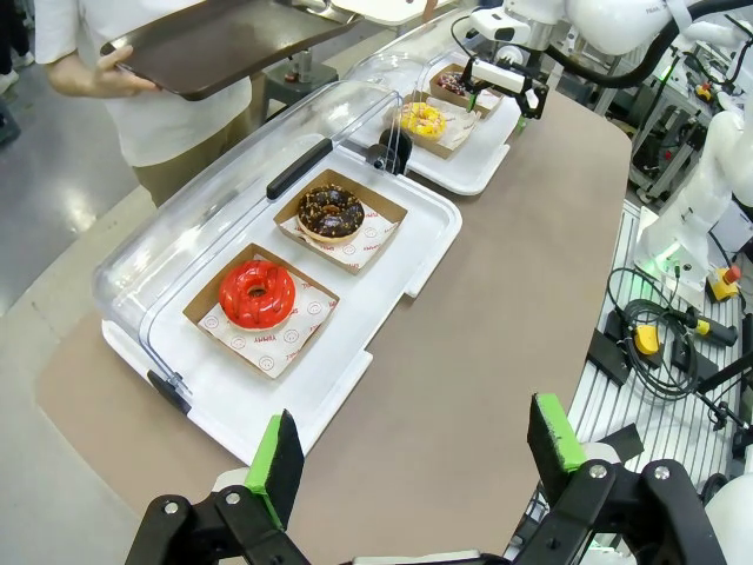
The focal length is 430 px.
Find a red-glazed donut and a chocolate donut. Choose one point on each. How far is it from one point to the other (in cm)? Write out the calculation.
Red-glazed donut: at (257, 291), depth ≈ 49.8 cm
Chocolate donut: at (331, 212), depth ≈ 57.7 cm
Difference across the image ≈ 13.5 cm
Depth difference = 57.7 - 49.8 = 7.9 cm
Distance = √(difference across the image² + depth difference²) = √(13.5² + 7.9²) = 15.6 cm
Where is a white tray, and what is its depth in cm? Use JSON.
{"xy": [233, 400], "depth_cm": 45.1}
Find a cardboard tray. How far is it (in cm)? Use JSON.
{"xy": [391, 211], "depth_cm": 60.7}
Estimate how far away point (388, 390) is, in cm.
49.1
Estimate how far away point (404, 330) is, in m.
0.535
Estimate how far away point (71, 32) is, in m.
0.447
